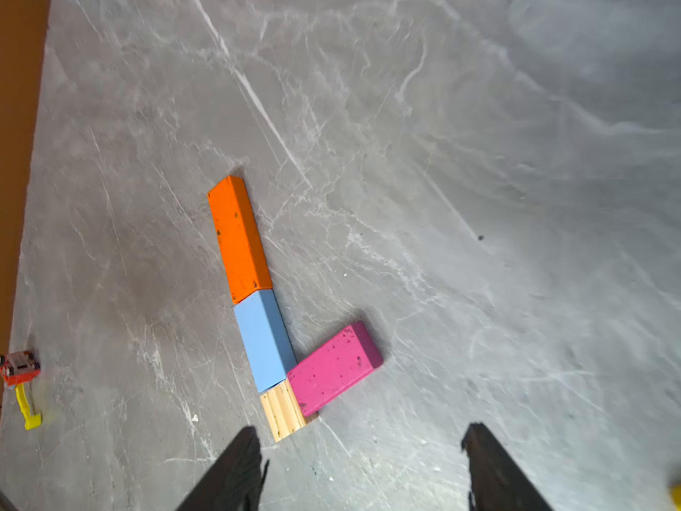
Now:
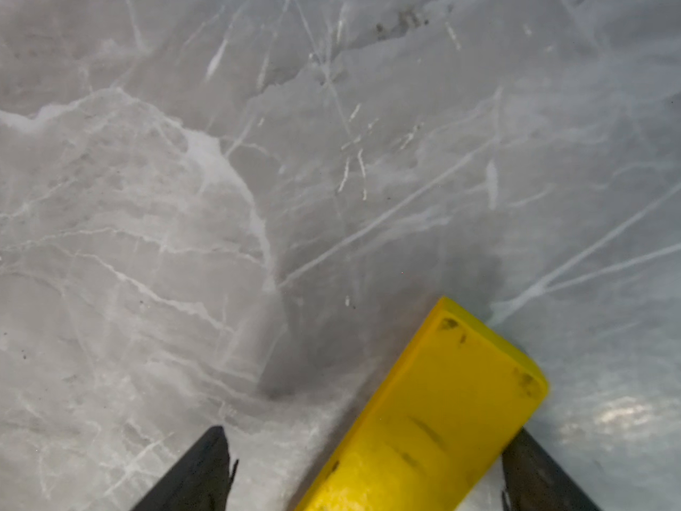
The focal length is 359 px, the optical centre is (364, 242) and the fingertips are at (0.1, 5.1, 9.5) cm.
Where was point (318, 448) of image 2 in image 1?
out of view
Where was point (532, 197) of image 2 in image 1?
out of view
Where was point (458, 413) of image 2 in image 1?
out of view
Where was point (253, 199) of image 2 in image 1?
out of view
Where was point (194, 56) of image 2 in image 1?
out of view
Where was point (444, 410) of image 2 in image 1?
out of view
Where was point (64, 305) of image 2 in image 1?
[560, 250]
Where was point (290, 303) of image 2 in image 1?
out of view
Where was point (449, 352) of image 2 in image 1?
out of view
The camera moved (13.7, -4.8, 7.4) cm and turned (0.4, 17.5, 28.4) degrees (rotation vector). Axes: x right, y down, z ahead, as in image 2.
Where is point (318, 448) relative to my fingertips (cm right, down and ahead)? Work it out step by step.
Match in image 1: out of view, so can't triangulate
Depth ~ 10.9 cm
Right of the camera ~ -1.4 cm
Down from the camera ~ 5.9 cm
Offset = (right, down, depth) - fingertips = (-1.4, 5.9, 10.9) - (0.1, 5.1, 9.5) = (-1.5, 0.8, 1.4) cm
Between the fingers? maybe
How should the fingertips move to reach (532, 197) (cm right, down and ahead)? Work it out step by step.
Match in image 1: out of view, so can't triangulate
Depth ~ 9.2 cm
Right of the camera = (x - centre x) * depth / focal length = (532 - 364) * 9.2 / 359 = 4.3 cm
Down from the camera = (y - centre y) * depth / focal length = (197 - 242) * 9.2 / 359 = -1.2 cm
Offset = (right, down, depth) - fingertips = (4.3, -1.2, 9.2) - (0.1, 5.1, 9.5) = (4.2, -6.3, -0.3) cm
Between the fingers? no
